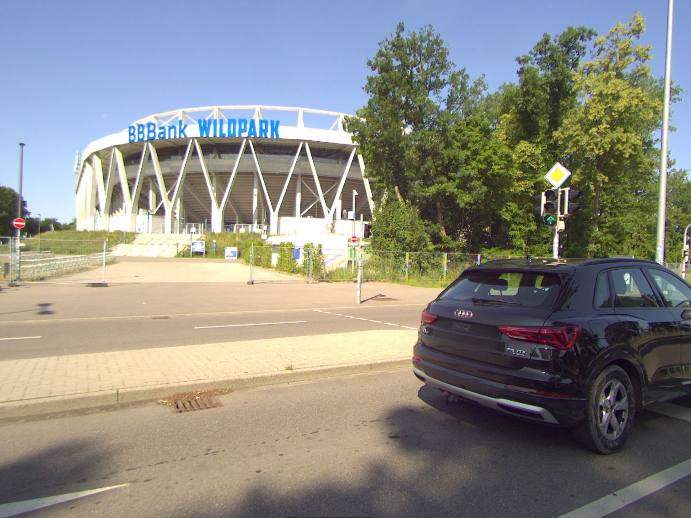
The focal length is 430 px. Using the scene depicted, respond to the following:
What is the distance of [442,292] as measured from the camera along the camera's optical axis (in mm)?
4133

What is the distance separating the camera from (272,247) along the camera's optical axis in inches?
1729

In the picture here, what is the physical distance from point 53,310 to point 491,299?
1250 centimetres

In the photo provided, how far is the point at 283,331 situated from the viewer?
29.6ft

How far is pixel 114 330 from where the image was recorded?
28.9ft

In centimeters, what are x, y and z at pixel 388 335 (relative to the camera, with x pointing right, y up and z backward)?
(79, -136, -786)

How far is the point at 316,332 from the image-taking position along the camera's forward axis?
8115 mm

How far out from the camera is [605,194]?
4490cm

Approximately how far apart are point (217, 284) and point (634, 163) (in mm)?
34514

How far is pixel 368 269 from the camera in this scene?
28841 mm

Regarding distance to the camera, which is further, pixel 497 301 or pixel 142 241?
pixel 142 241

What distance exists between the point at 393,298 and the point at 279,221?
61213 millimetres

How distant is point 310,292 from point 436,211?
17.2 meters

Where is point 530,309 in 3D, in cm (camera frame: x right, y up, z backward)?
(147, -39, -342)

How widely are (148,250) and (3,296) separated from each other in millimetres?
52028

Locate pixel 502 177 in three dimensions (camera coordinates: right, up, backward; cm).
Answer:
(1251, 621, -3428)

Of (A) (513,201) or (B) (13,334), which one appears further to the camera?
(A) (513,201)

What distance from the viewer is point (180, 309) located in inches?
512

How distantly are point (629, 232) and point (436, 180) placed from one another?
102 feet

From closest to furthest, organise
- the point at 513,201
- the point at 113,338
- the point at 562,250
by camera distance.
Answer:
the point at 113,338 < the point at 513,201 < the point at 562,250

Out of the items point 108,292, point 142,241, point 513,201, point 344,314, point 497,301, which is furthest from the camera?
point 142,241

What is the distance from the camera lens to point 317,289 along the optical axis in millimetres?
20341

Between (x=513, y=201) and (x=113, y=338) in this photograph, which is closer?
(x=113, y=338)
